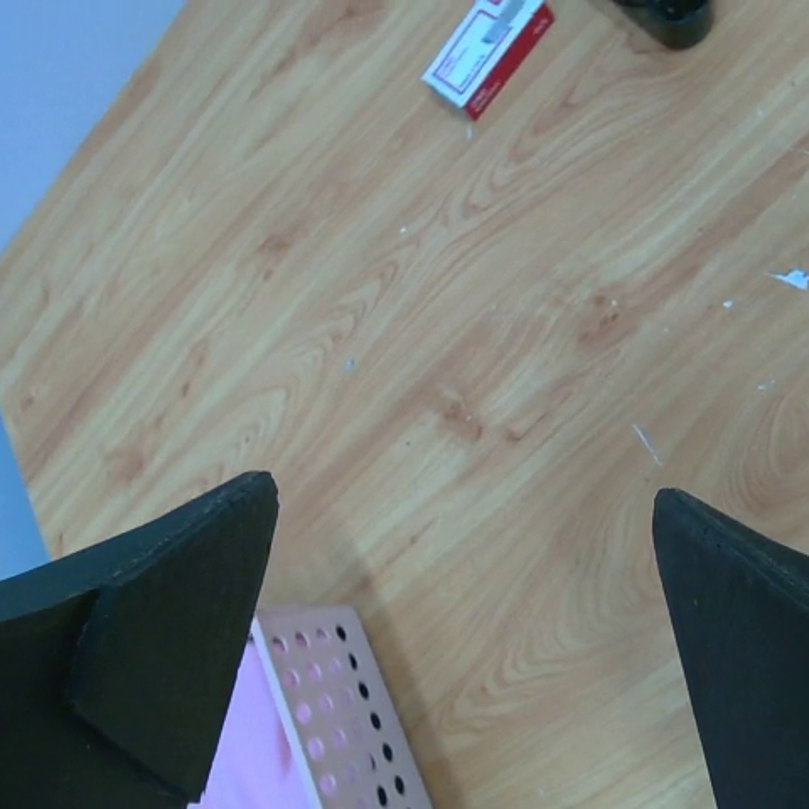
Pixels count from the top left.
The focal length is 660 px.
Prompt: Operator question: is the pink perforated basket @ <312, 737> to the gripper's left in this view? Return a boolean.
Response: true

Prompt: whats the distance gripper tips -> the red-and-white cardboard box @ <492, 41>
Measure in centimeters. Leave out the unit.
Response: 29.6

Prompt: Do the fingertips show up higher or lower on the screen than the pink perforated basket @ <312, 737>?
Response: higher

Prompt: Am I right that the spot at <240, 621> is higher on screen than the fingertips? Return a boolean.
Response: false

